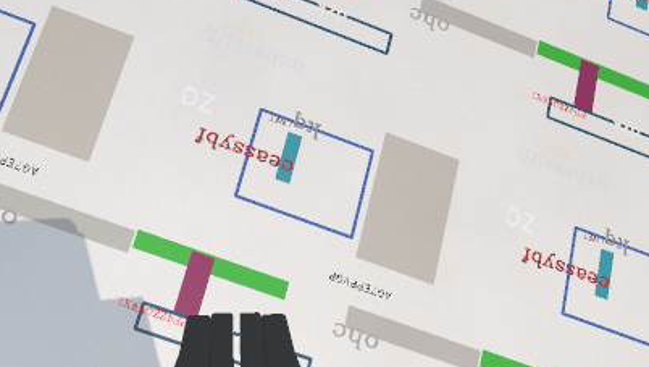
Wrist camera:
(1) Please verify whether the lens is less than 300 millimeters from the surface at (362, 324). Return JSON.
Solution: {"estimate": true}
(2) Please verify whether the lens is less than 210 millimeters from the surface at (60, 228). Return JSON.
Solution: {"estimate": true}
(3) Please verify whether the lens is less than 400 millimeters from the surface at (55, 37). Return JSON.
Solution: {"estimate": true}
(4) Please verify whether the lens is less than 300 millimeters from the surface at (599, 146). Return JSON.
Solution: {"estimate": true}
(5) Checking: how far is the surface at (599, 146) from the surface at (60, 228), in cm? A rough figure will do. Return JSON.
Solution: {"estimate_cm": 11}
